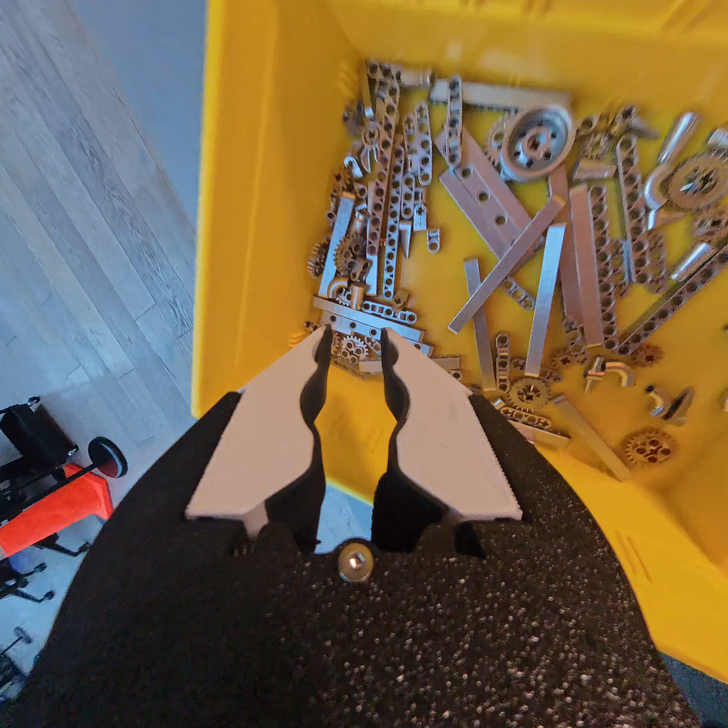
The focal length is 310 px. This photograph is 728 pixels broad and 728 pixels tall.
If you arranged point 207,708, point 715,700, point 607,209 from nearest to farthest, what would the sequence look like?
point 207,708 < point 607,209 < point 715,700

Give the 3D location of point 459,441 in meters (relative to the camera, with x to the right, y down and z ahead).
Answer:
(0.025, 0.020, 0.080)

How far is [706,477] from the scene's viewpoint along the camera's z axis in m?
0.18

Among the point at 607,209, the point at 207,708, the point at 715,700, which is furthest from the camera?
the point at 715,700

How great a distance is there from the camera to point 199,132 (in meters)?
0.23

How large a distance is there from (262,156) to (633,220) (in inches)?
7.18

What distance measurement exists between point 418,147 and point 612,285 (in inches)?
5.09

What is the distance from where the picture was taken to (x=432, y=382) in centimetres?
10.1

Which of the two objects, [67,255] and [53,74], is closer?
[53,74]

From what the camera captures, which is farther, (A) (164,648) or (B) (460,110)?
(B) (460,110)

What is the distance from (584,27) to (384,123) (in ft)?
0.30

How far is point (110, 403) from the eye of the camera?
4.856ft

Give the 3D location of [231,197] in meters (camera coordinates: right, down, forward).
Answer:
(-0.058, -0.073, 0.137)

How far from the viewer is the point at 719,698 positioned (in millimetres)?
975

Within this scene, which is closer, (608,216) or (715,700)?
(608,216)

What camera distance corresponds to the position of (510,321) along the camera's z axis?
195 millimetres

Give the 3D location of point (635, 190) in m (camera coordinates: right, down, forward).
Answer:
(0.132, -0.084, 0.153)

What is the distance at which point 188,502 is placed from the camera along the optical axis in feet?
0.21

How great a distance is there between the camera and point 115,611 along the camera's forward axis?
1.92 inches

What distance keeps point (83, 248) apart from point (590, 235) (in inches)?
64.62

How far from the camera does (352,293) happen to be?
0.21 metres

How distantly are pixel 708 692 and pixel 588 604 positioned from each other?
171.3 centimetres

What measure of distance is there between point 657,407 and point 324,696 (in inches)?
8.77
